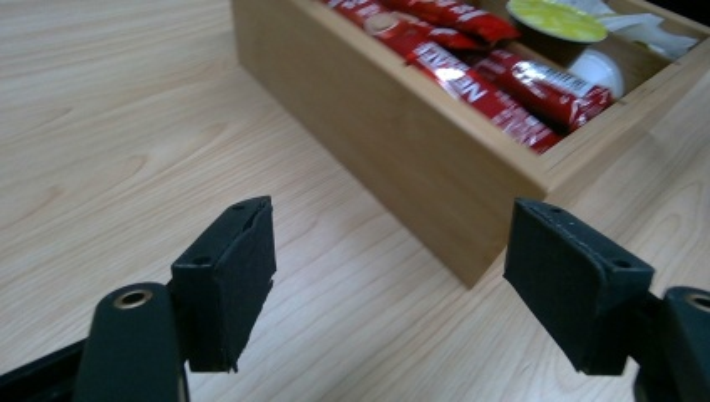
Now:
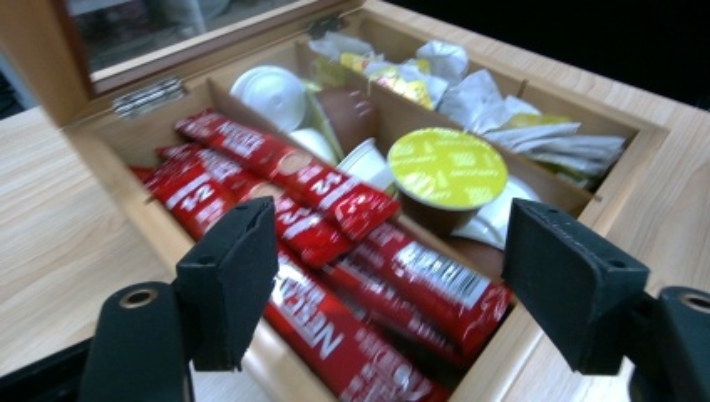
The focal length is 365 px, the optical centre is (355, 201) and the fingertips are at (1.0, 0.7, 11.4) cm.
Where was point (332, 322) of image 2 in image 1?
[478, 83]
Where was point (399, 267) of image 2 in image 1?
[519, 72]
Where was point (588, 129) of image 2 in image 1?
[667, 29]
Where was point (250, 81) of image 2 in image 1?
out of view
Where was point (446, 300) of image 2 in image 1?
[560, 91]
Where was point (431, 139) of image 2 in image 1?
[542, 1]
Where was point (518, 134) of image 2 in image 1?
[606, 21]
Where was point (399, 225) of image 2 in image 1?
[518, 49]
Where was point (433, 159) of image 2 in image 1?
[546, 10]
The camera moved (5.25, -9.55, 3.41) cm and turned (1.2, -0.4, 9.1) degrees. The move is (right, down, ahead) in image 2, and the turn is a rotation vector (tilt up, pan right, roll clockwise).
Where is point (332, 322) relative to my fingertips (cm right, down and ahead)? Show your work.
Same point in image 1: (478, 83)
Lens distortion: small
With the camera's turn undone = (478, 83) rotated by (-1.2, 0.4, -9.1) degrees = (460, 73)
Shift in y = 73 - 322 = -249 px
Pixels from centre = 73 - 201 = -128 px
Depth = (focal length · move down - pixels from centre · move ahead) / shift = (365 · (-9.55) - (-128) · 3.41) / (-249) = (-3485.75 - (-436.48)) / (-249) = -3049.27 / (-249) = 12.2 cm
Right of the camera = (x - centre x) · depth / focal length = (332 - 355) · 12.2 / 365 = -0.8 cm
Down from the camera = (y - centre y) · depth / focal length = (322 - 201) · 12.2 / 365 = 4.0 cm
From the fingertips = (right, down, depth) - fingertips = (-0.8, 4.0, 12.2) - (1.0, 0.7, 11.4) = (-1.8, 3.3, 0.8) cm
Between the fingers? no
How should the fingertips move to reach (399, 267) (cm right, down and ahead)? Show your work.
Same point in image 1: (519, 72)
Lens distortion: small
With the camera's turn undone = (519, 72) rotated by (-1.2, 0.4, -9.1) degrees = (499, 56)
Shift in y = 56 - 267 = -211 px
Pixels from centre = 56 - 201 = -145 px
Depth = (focal length · move down - pixels from centre · move ahead) / shift = (365 · (-9.55) - (-145) · 3.41) / (-211) = (-3485.75 - (-494.45)) / (-211) = -2991.3 / (-211) = 14.2 cm
Right of the camera = (x - centre x) · depth / focal length = (399 - 355) · 14.2 / 365 = 1.7 cm
Down from the camera = (y - centre y) · depth / focal length = (267 - 201) · 14.2 / 365 = 2.6 cm
From the fingertips = (right, down, depth) - fingertips = (1.7, 2.6, 14.2) - (1.0, 0.7, 11.4) = (0.7, 1.9, 2.8) cm
Between the fingers? no
